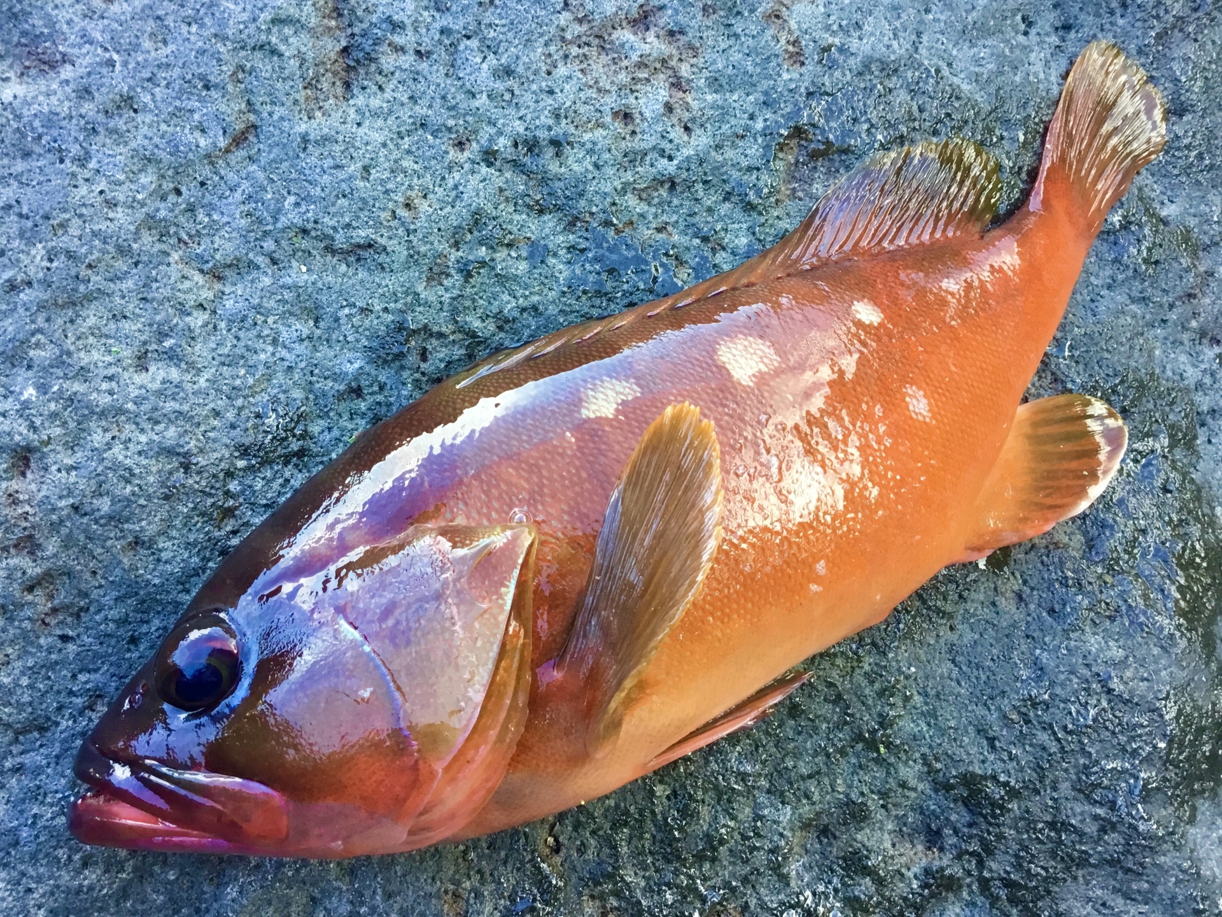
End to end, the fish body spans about 32.0 cm.
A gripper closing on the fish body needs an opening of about 10.9 cm.
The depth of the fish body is 23.7 cm.
